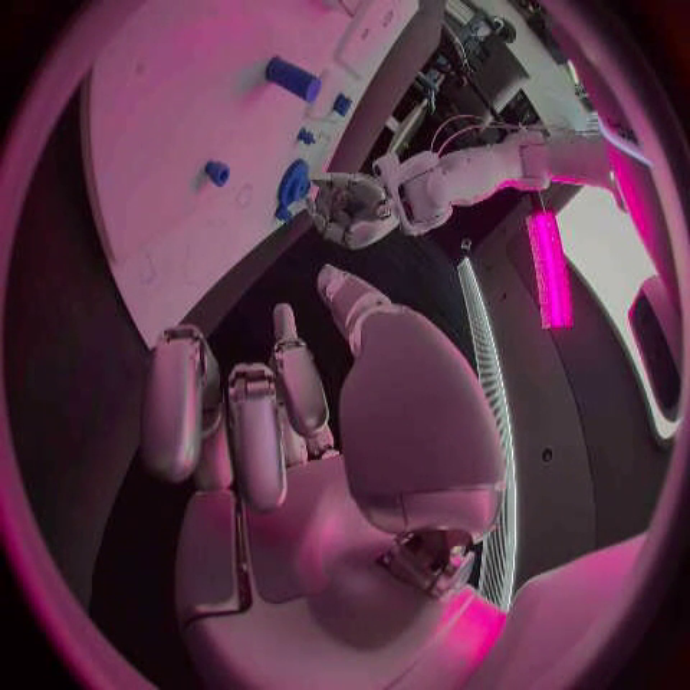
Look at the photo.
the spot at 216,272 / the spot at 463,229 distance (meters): 2.9
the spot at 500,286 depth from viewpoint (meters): 1.7
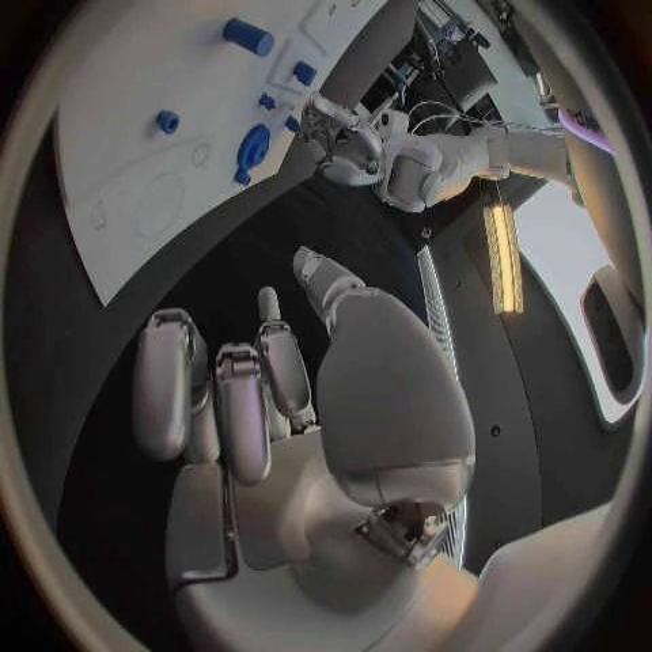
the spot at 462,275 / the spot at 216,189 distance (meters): 2.3
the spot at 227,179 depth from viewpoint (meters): 0.2
